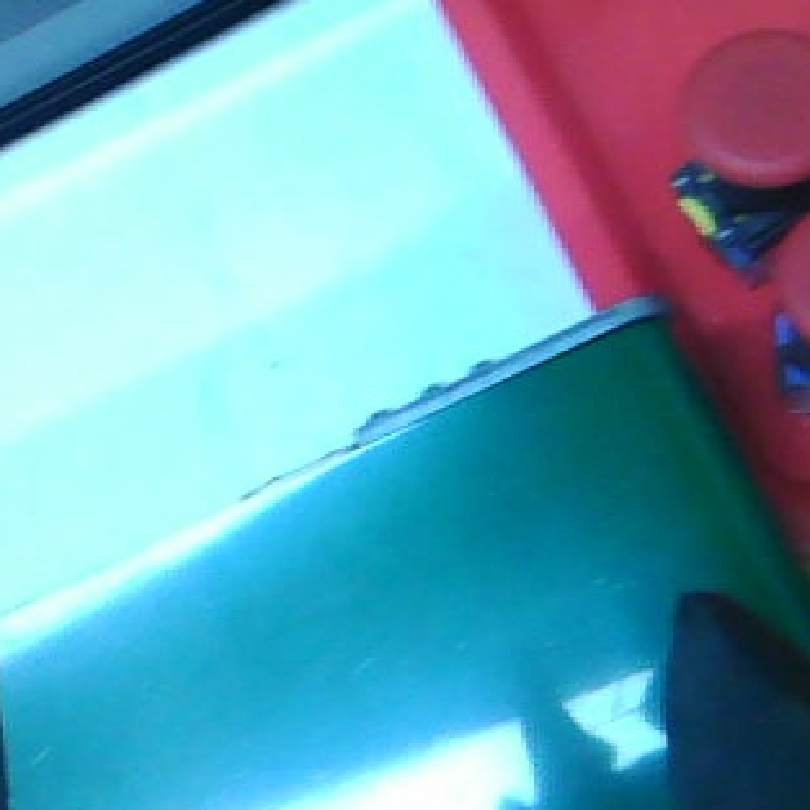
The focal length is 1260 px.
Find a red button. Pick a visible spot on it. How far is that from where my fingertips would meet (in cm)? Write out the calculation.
Where the fingertips would meet: pixel (341, 708), depth ≈ 11.7 cm
Red button: pixel (770, 96), depth ≈ 28.3 cm
Forward = object depth - fingertip depth = 28.3 - 11.7 = 16.6 cm
Right of the fingertips ≈ 9.6 cm
Down from the fingertips ≈ -9.2 cm
Distance = sqrt(forward^2 + right^2 + down^2) = sqrt(16.6^2 + 9.6^2 + (-9.2)^2) = 21.3 cm
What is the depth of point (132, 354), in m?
0.41
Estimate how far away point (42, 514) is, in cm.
39.9
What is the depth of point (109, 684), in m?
0.30
